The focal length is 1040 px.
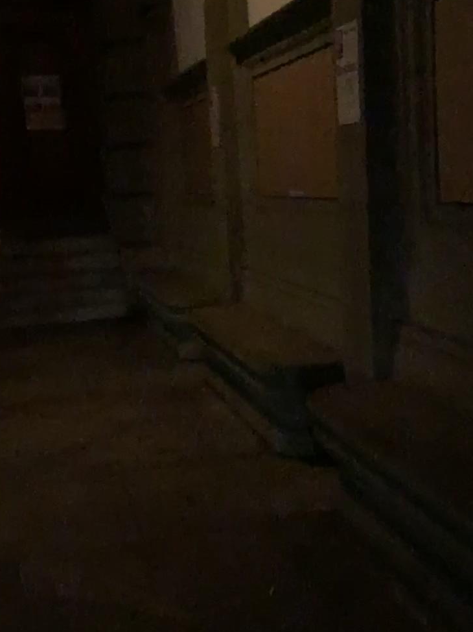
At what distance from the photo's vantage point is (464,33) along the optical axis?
3.72m

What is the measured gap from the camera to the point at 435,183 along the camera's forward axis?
13.4 feet

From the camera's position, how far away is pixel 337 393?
4.22 meters

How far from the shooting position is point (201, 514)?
428 cm

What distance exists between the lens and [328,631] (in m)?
3.15

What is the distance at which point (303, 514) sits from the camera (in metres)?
4.20

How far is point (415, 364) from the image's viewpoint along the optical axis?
14.2 ft
